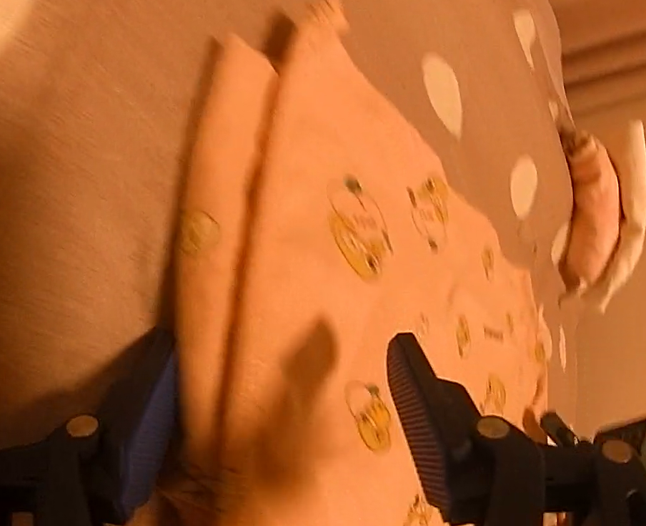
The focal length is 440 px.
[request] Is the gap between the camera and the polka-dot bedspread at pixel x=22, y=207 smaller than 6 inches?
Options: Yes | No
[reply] Yes
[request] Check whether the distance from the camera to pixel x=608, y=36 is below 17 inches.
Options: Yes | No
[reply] No
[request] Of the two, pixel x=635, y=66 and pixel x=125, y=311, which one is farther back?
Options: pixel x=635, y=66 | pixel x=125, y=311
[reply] pixel x=635, y=66
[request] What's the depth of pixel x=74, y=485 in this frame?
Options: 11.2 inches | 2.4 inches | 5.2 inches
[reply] 2.4 inches
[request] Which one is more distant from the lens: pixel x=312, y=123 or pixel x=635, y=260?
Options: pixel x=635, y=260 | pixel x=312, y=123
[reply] pixel x=635, y=260
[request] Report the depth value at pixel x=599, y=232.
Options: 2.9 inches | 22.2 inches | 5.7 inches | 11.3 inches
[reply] 22.2 inches
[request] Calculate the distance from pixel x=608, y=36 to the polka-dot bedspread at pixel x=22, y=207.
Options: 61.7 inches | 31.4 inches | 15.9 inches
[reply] 61.7 inches
